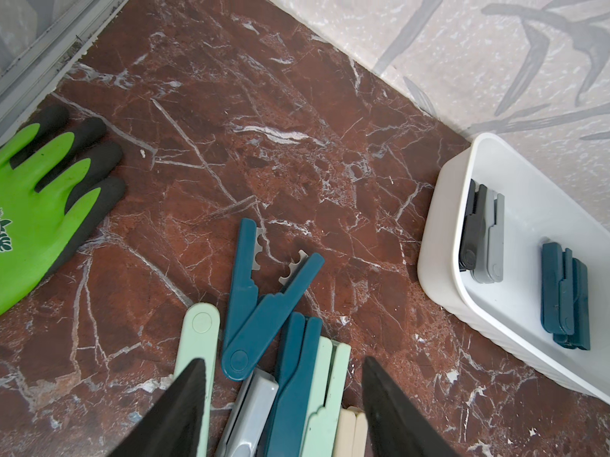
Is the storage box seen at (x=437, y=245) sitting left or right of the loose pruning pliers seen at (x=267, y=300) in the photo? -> right
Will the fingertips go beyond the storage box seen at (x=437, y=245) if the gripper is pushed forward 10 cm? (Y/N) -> N
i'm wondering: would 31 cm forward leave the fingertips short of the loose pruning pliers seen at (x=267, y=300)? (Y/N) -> N
